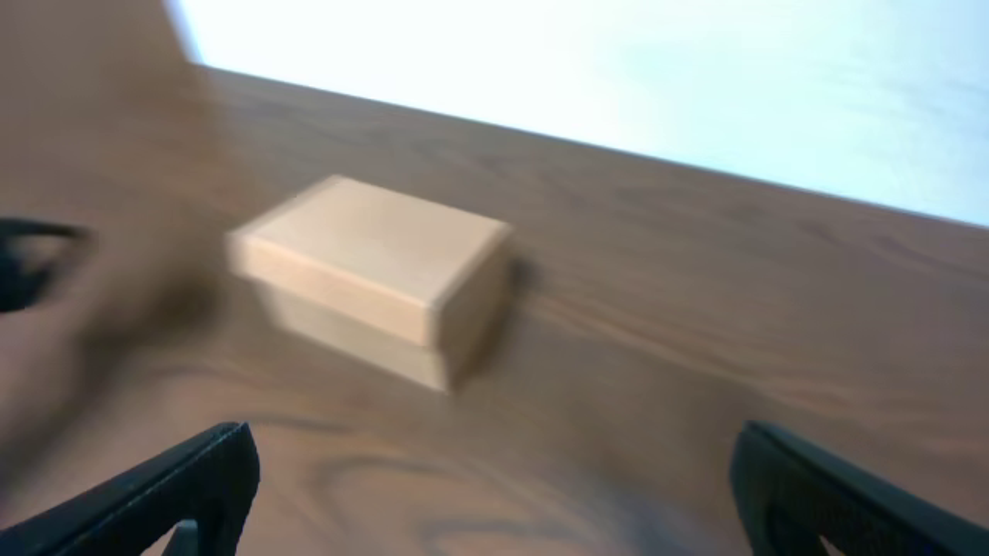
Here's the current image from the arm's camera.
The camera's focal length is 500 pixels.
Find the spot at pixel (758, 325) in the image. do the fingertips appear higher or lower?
Lower
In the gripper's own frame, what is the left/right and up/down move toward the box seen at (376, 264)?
Left by 0.093 m, down by 0.088 m
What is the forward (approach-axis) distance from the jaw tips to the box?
About 0.297 m
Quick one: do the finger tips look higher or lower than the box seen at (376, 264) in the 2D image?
Lower
